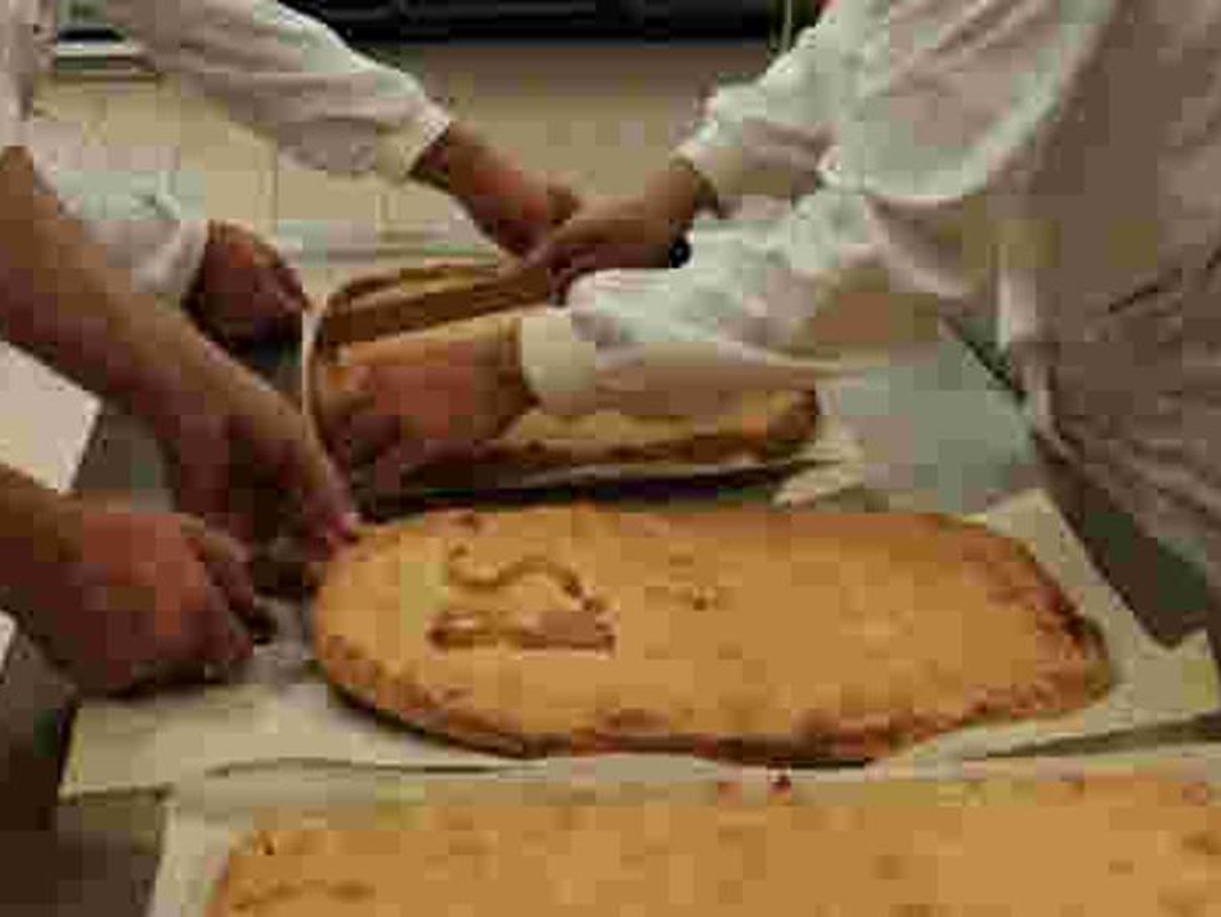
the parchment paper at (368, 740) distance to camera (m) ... 1.69
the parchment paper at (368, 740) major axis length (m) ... 0.58
